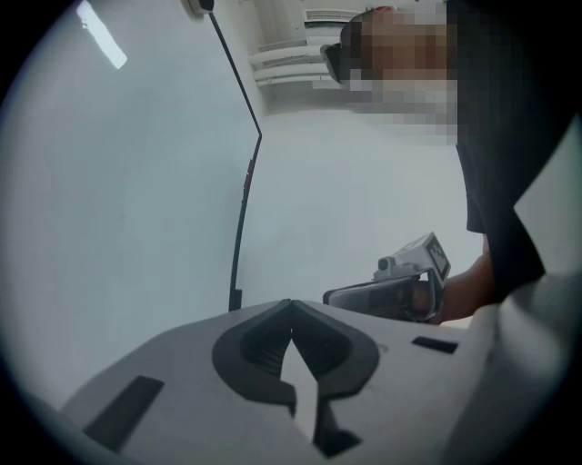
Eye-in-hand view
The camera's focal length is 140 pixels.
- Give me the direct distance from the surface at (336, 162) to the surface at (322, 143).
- 24.0 centimetres
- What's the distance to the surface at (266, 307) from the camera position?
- 9.4 centimetres
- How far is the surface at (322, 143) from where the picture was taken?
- 96.0 centimetres
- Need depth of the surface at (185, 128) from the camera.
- 17.1 centimetres
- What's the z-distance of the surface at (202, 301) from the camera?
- 22.1 centimetres
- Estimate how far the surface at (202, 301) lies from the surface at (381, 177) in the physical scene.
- 108.7 centimetres
